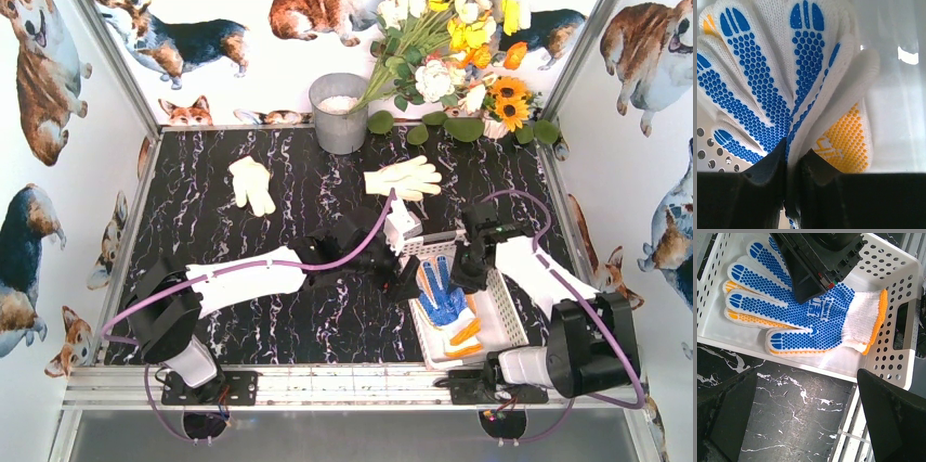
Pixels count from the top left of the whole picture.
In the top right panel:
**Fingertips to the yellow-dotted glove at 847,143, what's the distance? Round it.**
4 centimetres

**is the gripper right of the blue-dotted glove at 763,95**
yes

